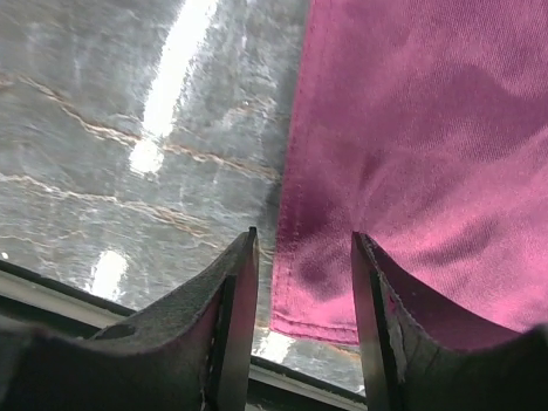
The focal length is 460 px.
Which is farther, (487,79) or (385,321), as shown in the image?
(487,79)

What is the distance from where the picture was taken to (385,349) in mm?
85

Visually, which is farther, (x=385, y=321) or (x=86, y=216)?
(x=86, y=216)

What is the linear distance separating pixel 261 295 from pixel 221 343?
85 mm

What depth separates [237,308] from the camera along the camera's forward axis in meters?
0.105

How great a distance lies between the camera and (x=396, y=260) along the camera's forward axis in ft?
0.529

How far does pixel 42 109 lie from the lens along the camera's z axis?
0.150 m

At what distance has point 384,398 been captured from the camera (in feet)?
0.289

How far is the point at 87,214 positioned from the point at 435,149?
0.396 feet

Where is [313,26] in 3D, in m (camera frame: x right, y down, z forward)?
(0.012, -0.053, 0.131)

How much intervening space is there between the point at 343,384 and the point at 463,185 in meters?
0.095

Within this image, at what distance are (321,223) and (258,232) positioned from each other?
22 millimetres

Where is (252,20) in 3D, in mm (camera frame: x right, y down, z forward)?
(-6, -54, 132)

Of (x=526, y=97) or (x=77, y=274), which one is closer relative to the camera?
(x=526, y=97)

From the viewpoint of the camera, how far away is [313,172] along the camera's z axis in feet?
0.492

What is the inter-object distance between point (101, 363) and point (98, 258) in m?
0.136

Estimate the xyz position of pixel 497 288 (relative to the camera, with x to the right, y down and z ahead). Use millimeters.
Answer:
(81, 30, 162)

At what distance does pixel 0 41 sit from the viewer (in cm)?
14.2

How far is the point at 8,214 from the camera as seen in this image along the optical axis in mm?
168

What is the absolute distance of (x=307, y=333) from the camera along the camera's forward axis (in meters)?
0.177

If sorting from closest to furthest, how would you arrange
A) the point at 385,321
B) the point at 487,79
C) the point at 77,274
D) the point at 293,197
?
the point at 385,321
the point at 487,79
the point at 293,197
the point at 77,274

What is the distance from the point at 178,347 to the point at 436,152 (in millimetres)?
108

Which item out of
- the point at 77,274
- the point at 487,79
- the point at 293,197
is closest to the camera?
the point at 487,79
